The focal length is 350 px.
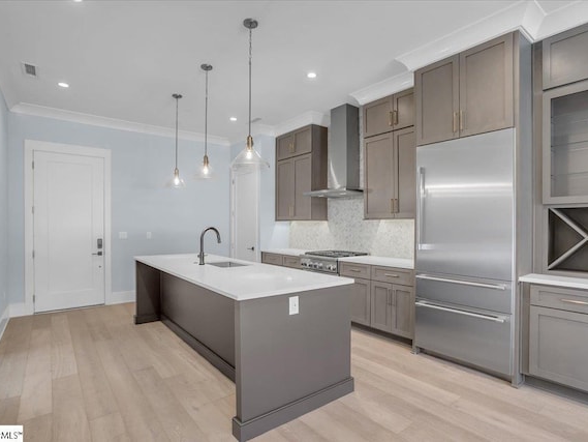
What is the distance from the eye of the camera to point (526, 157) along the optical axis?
2.81 meters

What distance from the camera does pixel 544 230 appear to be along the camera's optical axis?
2.82 m

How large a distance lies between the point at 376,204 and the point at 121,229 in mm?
3965

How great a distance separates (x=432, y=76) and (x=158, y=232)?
472 cm

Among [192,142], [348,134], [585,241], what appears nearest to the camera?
[585,241]

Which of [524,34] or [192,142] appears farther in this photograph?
[192,142]

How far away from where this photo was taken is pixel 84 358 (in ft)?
11.2

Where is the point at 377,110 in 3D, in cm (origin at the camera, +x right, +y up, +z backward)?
(100, 132, -419)

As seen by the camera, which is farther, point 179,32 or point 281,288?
point 179,32

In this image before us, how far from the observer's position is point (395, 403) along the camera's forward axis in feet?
8.29

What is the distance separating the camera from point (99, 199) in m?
5.43

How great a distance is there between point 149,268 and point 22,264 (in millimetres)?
1830

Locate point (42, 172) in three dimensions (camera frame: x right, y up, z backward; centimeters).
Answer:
(-350, 68, -501)

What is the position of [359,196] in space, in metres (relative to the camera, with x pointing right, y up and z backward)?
(0.90, 0.34, -4.84)

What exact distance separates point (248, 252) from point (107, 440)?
404cm

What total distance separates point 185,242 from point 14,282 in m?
2.36

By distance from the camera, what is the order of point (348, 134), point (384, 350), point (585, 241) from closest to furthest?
point (585, 241) → point (384, 350) → point (348, 134)

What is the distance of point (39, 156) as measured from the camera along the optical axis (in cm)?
499

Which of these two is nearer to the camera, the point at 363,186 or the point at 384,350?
the point at 384,350

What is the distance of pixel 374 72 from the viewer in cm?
374

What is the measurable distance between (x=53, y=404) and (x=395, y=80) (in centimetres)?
421

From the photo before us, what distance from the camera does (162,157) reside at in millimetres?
5996

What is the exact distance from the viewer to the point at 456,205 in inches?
121
